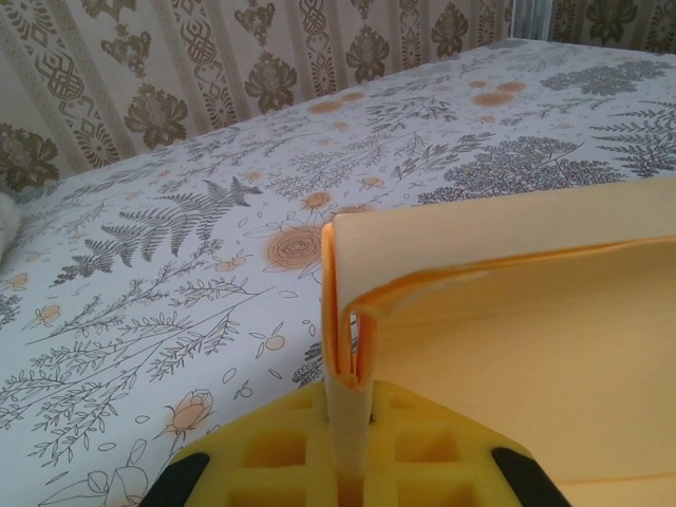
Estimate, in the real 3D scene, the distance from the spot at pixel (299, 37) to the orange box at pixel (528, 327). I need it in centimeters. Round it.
50 cm.
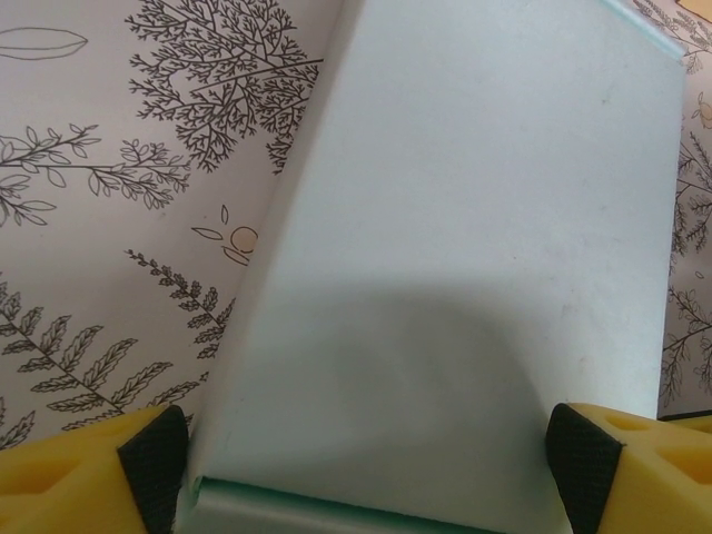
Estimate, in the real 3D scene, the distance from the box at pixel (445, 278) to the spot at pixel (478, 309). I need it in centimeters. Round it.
1 cm.
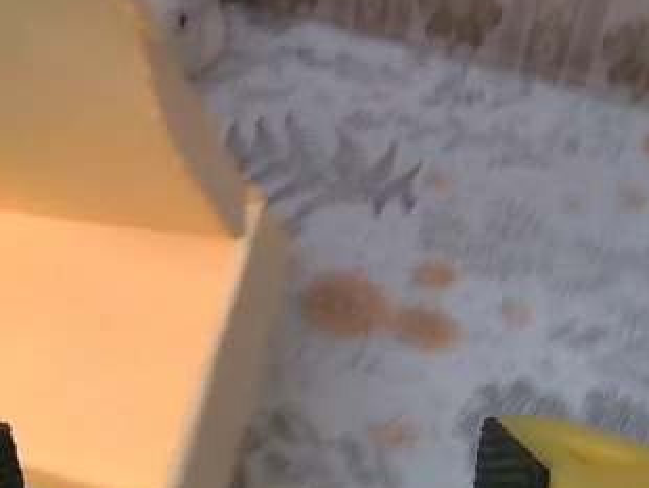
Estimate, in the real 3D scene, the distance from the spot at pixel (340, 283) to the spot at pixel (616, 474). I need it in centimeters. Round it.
36 cm.
